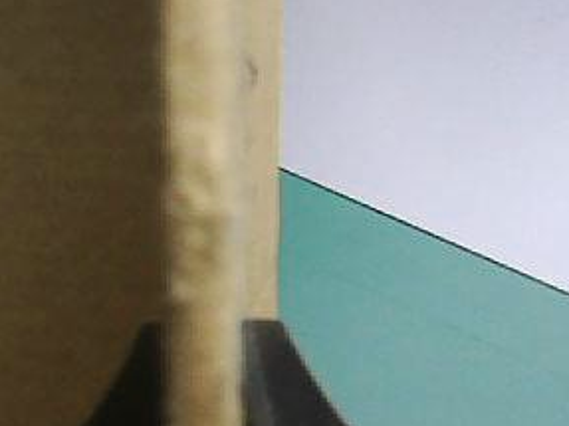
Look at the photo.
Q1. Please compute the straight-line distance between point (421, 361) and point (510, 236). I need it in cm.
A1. About 104 centimeters

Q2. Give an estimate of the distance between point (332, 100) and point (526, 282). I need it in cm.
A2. About 113 centimeters

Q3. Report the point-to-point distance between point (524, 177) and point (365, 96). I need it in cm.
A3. About 30 centimeters

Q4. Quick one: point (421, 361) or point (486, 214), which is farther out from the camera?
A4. Point (486, 214)

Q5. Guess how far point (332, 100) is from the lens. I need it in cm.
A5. About 170 centimeters

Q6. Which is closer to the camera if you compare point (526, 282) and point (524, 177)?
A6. Point (526, 282)

